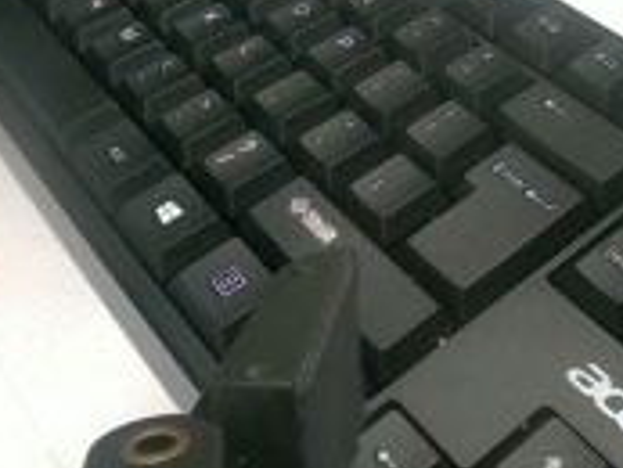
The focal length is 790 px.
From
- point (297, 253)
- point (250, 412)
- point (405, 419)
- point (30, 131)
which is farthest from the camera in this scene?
point (30, 131)

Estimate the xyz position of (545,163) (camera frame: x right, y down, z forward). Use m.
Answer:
(0.050, -0.015, 0.162)

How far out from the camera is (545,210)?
15.0cm

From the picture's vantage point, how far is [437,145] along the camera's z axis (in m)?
0.166

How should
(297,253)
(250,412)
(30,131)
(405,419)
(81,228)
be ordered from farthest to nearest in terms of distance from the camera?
(30,131) → (81,228) → (297,253) → (405,419) → (250,412)

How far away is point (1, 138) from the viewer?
222 millimetres

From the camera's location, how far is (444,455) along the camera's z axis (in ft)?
0.419

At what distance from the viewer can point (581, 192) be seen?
156 millimetres

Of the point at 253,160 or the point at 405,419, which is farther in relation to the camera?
the point at 253,160

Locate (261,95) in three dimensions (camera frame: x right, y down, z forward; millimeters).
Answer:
(-11, -32, 186)

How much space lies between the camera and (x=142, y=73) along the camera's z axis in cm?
20.0

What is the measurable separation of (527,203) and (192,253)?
68 millimetres

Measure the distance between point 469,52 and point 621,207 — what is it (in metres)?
0.058

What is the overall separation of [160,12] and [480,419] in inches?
5.53

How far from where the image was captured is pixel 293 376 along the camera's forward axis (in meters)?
0.073

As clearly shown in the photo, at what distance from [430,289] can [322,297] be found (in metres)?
0.065

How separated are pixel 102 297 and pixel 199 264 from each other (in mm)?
34

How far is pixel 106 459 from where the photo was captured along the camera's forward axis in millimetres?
69

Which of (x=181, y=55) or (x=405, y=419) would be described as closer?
(x=405, y=419)

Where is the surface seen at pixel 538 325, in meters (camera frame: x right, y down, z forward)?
(0.042, 0.017, 0.139)

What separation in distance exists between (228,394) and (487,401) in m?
0.071

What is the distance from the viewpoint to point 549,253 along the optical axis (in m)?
0.148

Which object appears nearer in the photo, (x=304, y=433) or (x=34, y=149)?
(x=304, y=433)
